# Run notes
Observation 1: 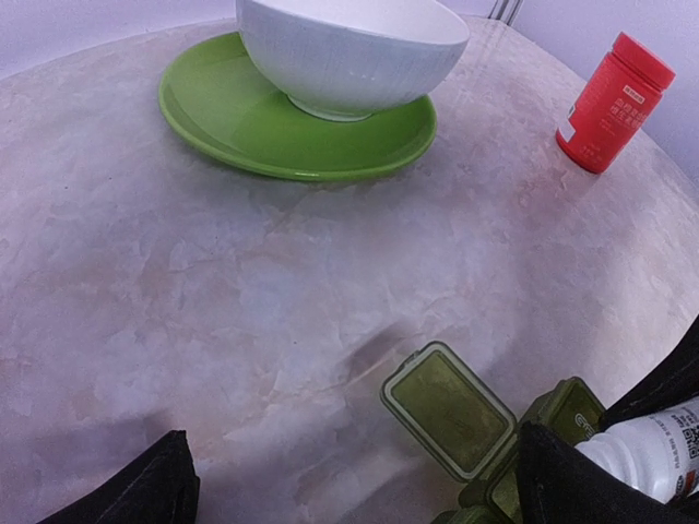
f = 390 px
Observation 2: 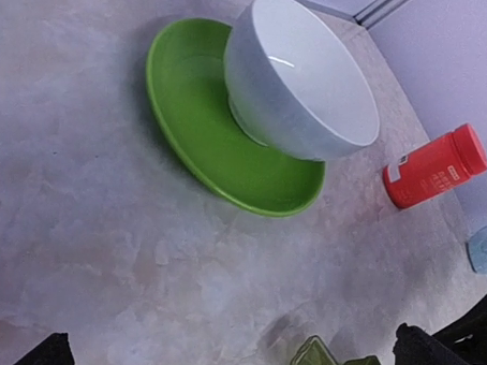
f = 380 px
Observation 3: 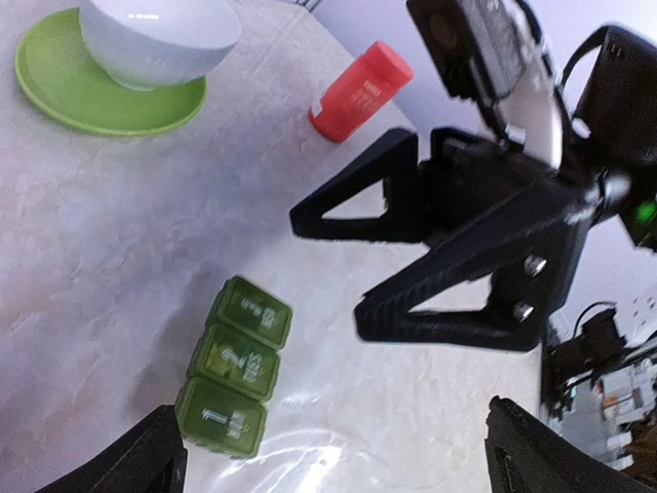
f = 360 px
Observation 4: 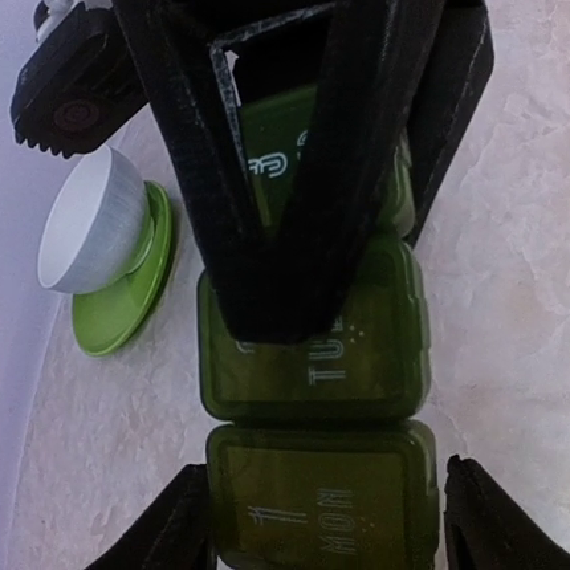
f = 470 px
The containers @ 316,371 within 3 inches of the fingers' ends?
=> yes
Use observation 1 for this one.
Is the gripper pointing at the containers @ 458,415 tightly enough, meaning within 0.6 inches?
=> no
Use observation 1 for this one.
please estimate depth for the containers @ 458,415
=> around 4.2 inches
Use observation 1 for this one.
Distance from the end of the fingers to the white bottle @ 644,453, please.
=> around 3.1 inches
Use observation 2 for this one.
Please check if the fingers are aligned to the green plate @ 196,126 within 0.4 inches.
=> no
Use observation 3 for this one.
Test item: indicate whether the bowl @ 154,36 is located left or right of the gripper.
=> left
